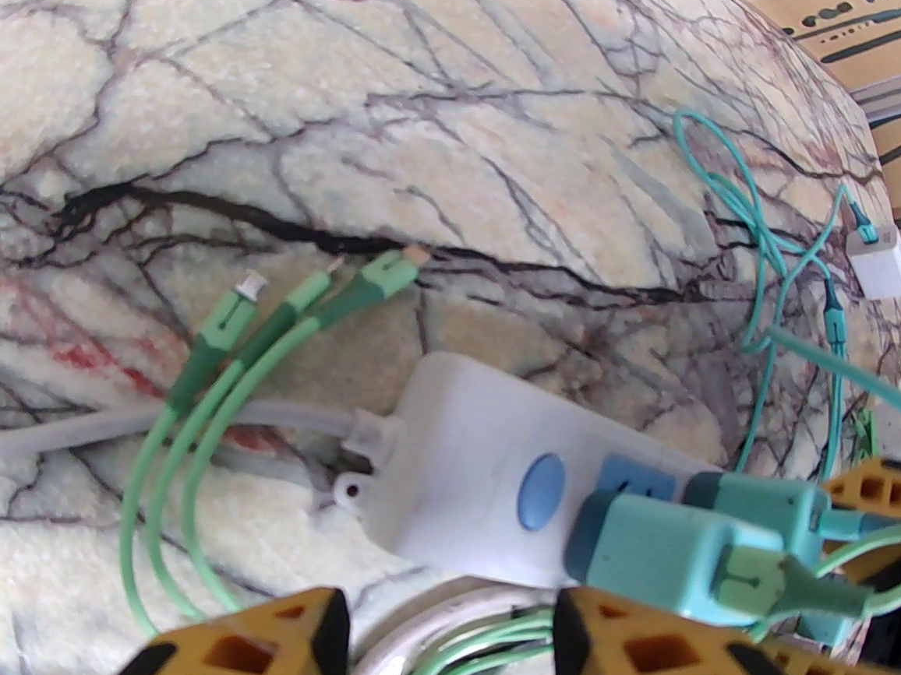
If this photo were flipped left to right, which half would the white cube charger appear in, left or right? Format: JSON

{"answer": "left"}

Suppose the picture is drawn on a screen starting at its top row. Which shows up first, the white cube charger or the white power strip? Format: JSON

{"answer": "the white cube charger"}

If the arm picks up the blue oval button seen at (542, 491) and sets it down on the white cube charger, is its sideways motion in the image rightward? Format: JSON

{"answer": "yes"}

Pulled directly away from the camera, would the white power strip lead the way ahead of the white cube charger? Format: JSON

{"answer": "no"}

